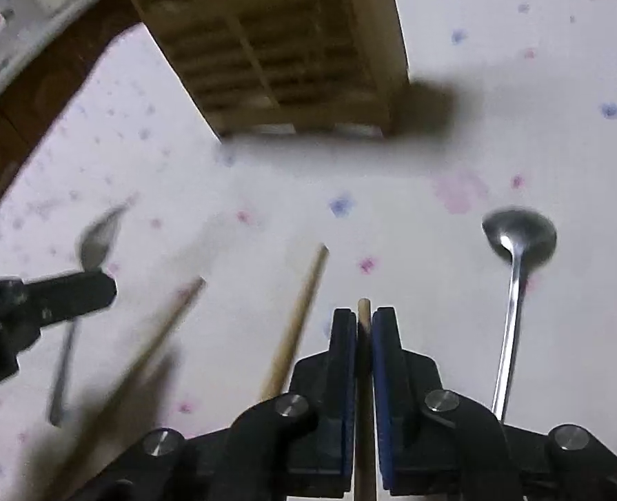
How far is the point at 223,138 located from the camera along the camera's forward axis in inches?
12.24

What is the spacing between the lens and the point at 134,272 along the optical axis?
262 mm

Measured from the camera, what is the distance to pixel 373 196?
0.226 meters

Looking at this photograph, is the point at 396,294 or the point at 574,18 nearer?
the point at 396,294

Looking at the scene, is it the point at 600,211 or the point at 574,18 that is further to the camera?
the point at 574,18

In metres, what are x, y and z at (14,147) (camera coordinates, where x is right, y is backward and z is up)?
(-0.817, -0.938, 0.253)

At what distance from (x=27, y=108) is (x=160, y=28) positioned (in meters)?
1.041

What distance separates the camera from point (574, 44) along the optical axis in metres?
0.238

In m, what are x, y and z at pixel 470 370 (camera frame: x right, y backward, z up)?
(0.064, -0.158, -0.049)

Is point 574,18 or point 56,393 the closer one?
point 56,393

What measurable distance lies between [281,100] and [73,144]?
30.5 centimetres

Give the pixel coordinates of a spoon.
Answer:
[515, 283]

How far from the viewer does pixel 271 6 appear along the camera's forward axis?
198 mm

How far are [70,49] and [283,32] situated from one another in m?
1.226

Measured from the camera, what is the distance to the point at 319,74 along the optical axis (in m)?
0.231

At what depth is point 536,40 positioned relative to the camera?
0.255 metres

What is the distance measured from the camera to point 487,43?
271 millimetres

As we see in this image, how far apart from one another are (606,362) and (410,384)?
106 mm
